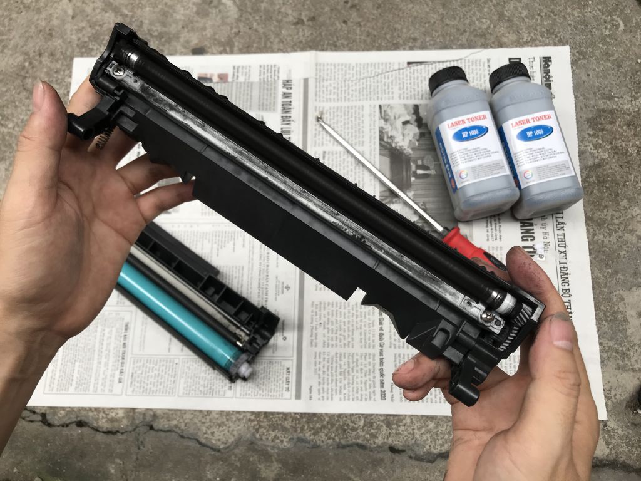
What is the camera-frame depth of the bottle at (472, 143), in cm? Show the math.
Edge pixels: (446, 67), (490, 216)
Actual size across the line of sight ≈ 16.8 cm
Apparent size = √((490 - 446)² + (216 - 67)²) = 155 px
Focal length ≈ 520 px
Distance = focal length · actual size / apparent size = 520 · 16.8 / 155 = 56.4 cm
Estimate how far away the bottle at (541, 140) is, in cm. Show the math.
Edge pixels: (519, 61), (550, 214)
Actual size across the line of sight ≈ 16.8 cm
Apparent size = √((550 - 519)² + (214 - 61)²) = 156 px
Distance = focal length · actual size / apparent size = 520 · 16.8 / 156 = 56.0 cm
